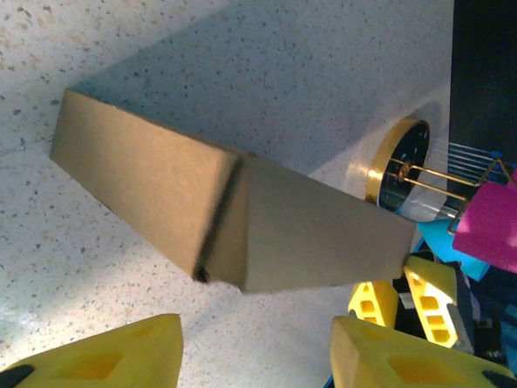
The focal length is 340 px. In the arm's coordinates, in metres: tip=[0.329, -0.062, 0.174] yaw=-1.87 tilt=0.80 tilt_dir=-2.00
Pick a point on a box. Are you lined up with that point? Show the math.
Box: at (234, 218)
Spot straight below the gripper: (137, 233)
Gap right in the image ≈ 0.012 m
Gap up in the image ≈ 0.023 m
Image right, in the arm's axes = (cos(yaw), sin(yaw)) = (cos(-1.87), sin(-1.87)) = (-0.295, -0.956)
Image up, in the arm's axes = (-sin(yaw), cos(yaw)) = (0.956, -0.295)
Move = gap right × image right + gap up × image up = 0.012 × (-0.295, -0.956) + 0.023 × (0.956, -0.295) = (0.018, -0.018) m
Target = tip + move = (0.329, -0.062) + (0.018, -0.018) = (0.347, -0.080) m
Length of the move = √(0.018² + (-0.018)²) = 0.025 m
Lined up (within 0.02 m)? 0.025 ≥ 0.02, so no
